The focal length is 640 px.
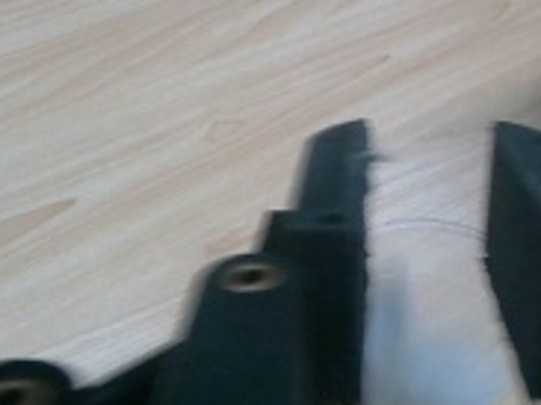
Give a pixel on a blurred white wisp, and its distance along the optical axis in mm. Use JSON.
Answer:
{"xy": [415, 359], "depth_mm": 243}

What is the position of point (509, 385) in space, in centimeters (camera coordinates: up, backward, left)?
(-6.9, -23.5, -9.0)

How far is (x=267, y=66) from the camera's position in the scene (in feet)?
1.118

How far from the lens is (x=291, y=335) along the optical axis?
65 millimetres

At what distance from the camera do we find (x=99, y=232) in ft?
0.921

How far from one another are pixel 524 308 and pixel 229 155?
0.750 feet

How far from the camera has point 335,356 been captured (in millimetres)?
86

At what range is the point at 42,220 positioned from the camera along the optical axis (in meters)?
0.285

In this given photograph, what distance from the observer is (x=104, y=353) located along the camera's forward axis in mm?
249

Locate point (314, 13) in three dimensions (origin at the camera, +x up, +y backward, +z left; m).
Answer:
(0.110, -0.368, -0.026)

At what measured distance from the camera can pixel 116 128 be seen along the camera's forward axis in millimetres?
315

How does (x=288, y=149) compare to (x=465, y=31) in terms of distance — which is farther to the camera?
(x=465, y=31)

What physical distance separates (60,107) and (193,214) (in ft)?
0.306

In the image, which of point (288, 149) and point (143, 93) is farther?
point (143, 93)

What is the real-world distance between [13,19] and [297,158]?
0.180 m

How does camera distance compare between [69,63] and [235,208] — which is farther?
[69,63]

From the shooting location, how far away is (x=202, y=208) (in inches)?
11.29
